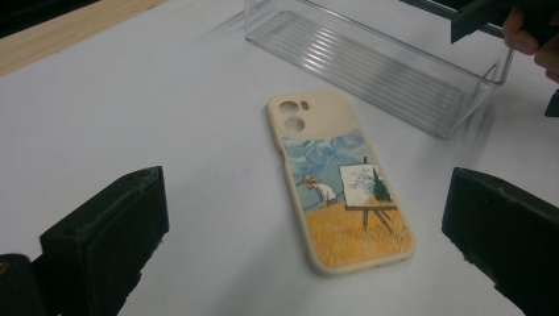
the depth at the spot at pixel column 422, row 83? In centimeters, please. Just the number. 32.9
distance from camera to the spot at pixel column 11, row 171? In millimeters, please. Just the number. 216
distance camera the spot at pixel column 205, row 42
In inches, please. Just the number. 13.1
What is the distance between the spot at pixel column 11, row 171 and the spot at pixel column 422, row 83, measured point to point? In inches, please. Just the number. 15.7
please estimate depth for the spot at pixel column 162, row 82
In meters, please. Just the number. 0.289
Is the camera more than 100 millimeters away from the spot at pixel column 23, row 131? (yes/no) yes
